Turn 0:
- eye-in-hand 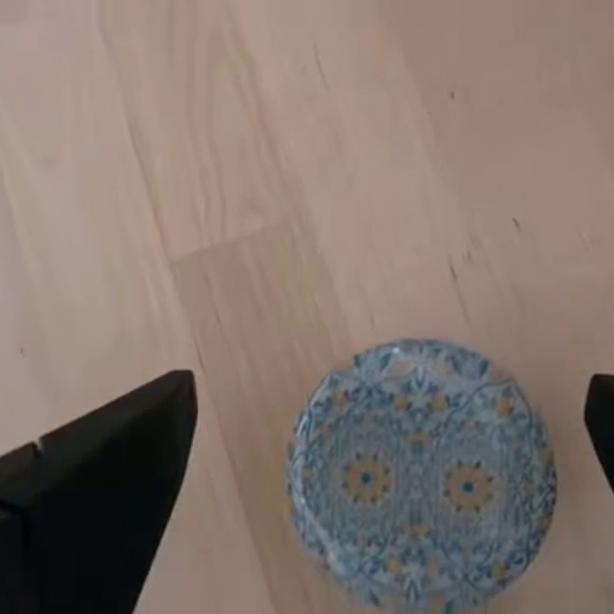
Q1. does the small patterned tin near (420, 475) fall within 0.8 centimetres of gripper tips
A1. No.

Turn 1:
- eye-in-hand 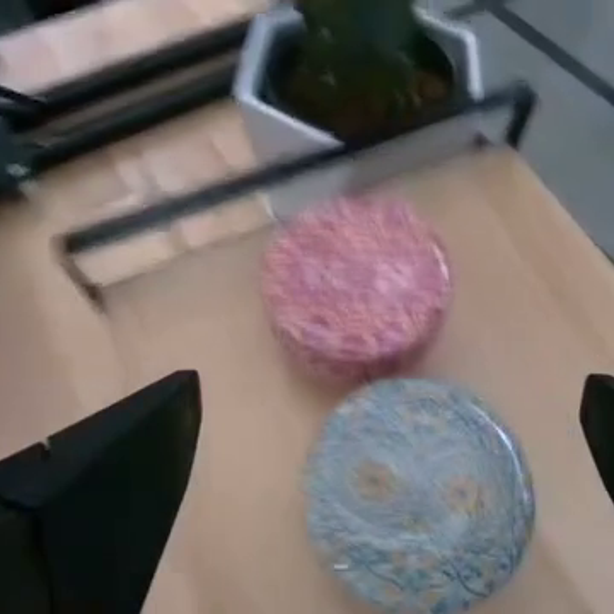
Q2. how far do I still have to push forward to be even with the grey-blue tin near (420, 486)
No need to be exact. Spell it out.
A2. Two centimetres.

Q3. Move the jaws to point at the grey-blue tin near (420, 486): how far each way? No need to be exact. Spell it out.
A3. Right one centimetre and down four centimetres.

